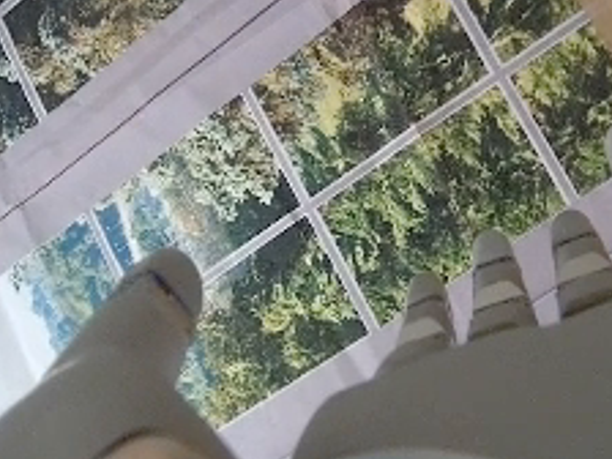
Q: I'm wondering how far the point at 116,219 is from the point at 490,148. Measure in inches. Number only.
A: 14.3
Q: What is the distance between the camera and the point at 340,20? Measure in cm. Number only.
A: 52.7
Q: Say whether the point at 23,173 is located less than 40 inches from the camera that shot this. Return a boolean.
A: True
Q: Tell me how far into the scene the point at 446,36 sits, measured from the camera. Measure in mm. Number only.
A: 500
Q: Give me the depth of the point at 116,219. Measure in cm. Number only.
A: 61.9
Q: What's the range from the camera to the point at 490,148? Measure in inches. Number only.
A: 19.5
